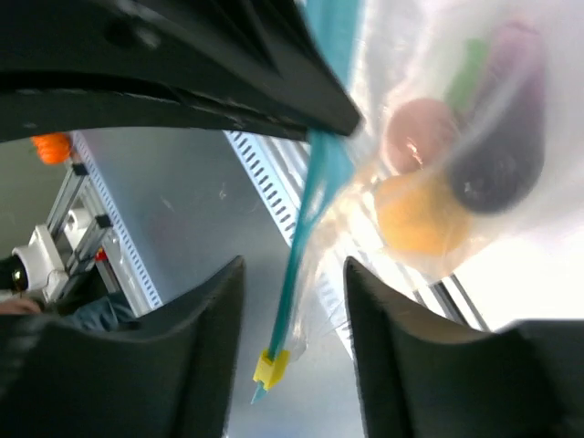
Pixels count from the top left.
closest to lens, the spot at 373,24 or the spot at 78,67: The spot at 78,67.
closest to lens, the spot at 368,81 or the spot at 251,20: The spot at 251,20.
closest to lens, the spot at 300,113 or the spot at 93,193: The spot at 300,113.
